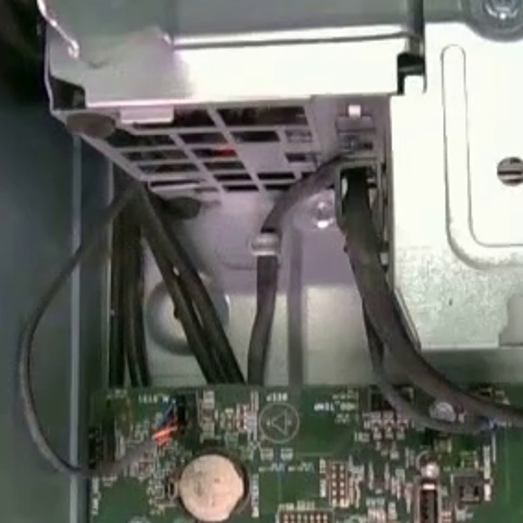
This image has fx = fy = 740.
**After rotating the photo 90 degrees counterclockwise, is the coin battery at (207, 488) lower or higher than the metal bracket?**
Lower.

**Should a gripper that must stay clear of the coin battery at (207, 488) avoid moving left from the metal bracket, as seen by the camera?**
Yes.

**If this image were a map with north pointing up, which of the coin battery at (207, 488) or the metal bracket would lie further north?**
The metal bracket.

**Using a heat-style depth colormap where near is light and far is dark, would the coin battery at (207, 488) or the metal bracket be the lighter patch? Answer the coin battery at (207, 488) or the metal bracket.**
The metal bracket.

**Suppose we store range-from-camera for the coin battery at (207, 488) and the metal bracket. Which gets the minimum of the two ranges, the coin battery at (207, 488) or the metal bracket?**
The metal bracket.

